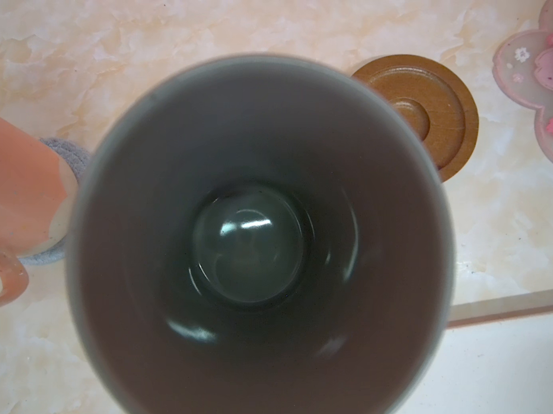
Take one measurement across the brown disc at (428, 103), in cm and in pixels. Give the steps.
Real size ≈ 9.8 cm
Edge pixels: (388, 56), (471, 153)
Size in pixels = √((471 - 388)² + (153 - 56)²) = 128 px
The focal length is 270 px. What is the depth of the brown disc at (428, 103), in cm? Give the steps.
Distance from the camera = focal length × real size / size in pixels = 270 × 9.8 / 128 = 20.7 cm
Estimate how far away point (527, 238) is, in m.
0.199
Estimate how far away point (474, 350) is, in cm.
18.9
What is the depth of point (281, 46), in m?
0.242
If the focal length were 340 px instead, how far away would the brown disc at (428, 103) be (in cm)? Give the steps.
Distance from the camera = focal length × real size / size in pixels = 340 × 9.8 / 128 = 26.0 cm
